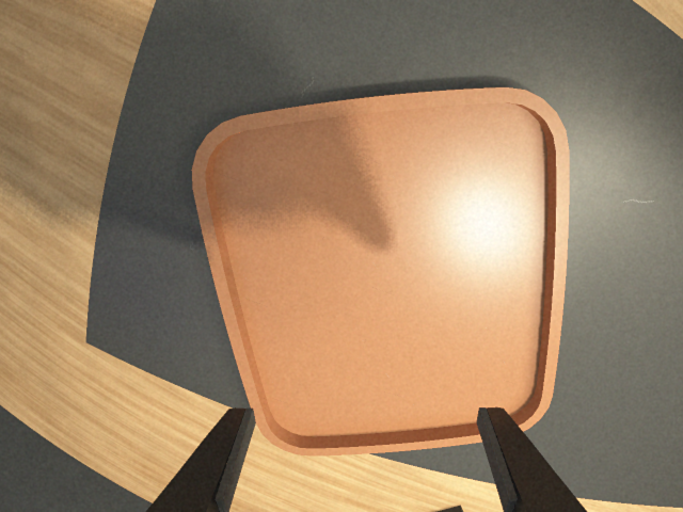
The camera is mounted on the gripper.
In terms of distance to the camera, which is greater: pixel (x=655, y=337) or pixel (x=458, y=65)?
Pixel (x=655, y=337)
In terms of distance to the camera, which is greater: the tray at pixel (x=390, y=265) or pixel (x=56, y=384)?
Pixel (x=56, y=384)
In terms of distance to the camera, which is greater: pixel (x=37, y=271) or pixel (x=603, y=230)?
Pixel (x=37, y=271)
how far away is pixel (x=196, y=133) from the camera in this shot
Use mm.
Approximately 199 mm
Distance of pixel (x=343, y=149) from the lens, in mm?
Approximately 195 mm
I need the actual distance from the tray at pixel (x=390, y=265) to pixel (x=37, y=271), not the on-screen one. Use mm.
Approximately 222 mm
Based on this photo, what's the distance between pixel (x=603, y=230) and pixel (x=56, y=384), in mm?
Approximately 375 mm
